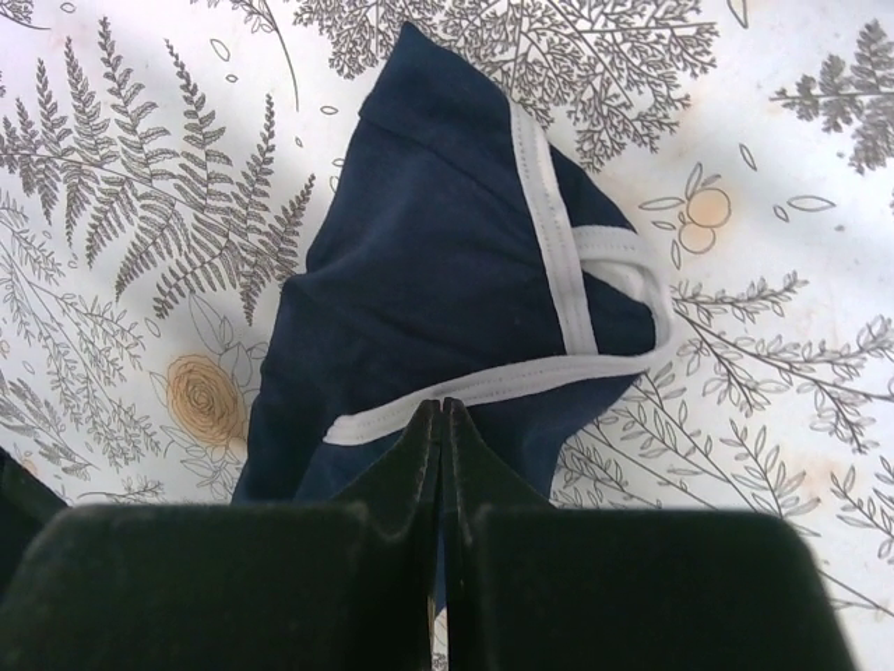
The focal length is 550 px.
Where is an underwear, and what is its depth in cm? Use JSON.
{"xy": [433, 280], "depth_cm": 15.5}
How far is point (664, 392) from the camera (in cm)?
15.3
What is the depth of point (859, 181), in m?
0.12
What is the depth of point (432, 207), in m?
0.15
